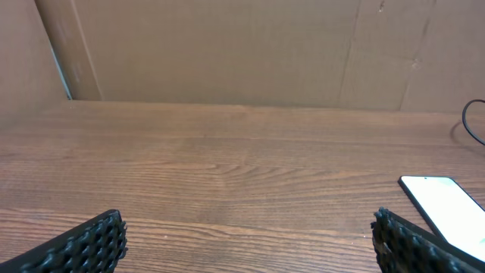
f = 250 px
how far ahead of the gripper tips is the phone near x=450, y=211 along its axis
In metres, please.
0.164 m
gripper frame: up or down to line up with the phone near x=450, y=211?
down
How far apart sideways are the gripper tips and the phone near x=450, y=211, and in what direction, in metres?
right by 0.261 m
